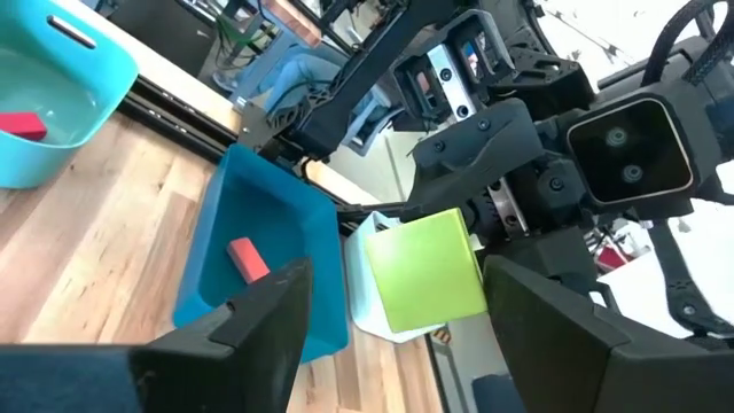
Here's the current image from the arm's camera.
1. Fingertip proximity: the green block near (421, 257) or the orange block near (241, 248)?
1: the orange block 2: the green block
2
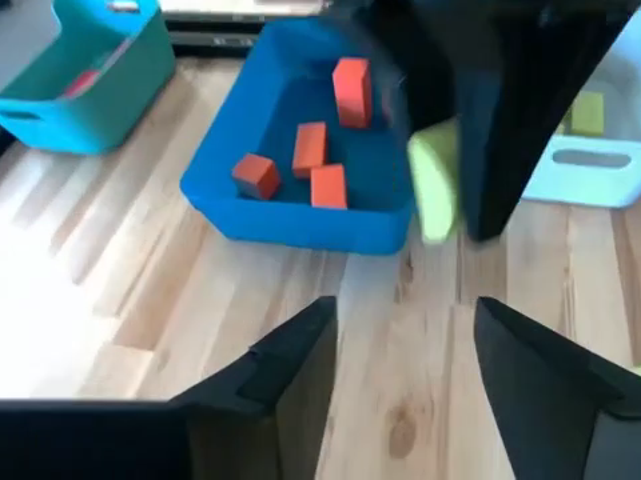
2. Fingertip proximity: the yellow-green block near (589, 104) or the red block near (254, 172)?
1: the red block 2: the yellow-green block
1
